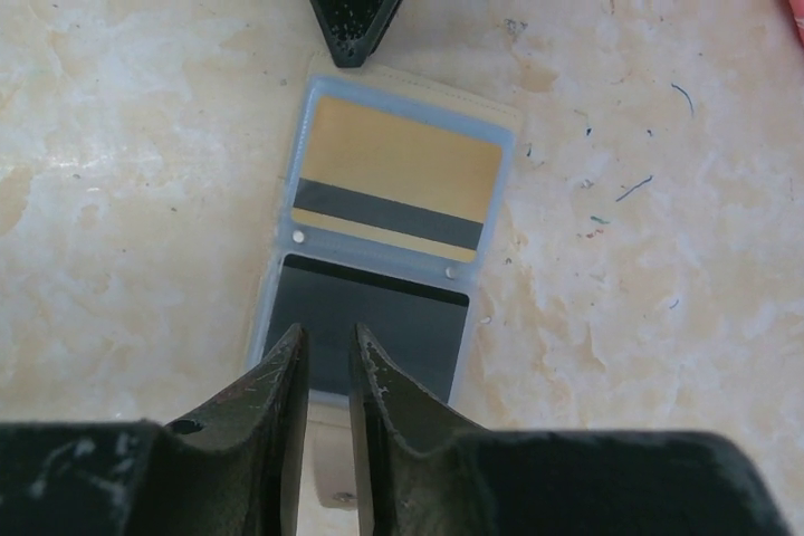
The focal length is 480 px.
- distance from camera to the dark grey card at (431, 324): 0.22 metres
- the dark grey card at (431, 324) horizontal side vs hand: right
